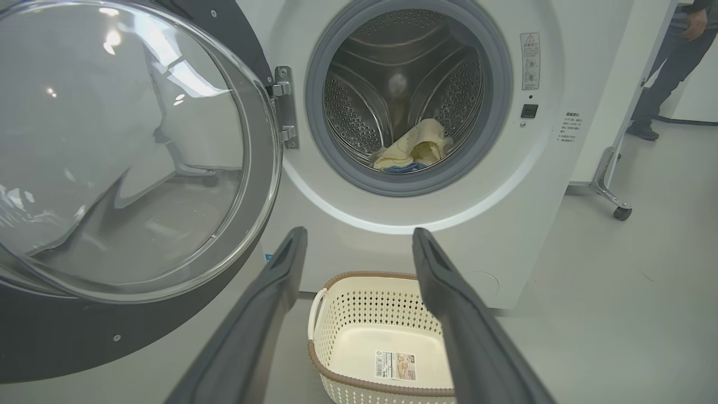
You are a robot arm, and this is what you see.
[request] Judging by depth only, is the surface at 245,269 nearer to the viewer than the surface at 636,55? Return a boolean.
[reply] true
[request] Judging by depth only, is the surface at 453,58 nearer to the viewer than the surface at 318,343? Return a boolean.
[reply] false
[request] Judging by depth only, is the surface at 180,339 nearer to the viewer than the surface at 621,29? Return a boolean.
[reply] false
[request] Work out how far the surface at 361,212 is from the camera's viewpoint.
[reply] around 56.1 centimeters
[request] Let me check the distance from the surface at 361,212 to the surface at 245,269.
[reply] around 41.6 centimeters
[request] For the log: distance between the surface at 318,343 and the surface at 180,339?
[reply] around 35.6 centimeters
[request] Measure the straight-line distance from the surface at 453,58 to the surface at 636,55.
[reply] around 76.2 centimeters
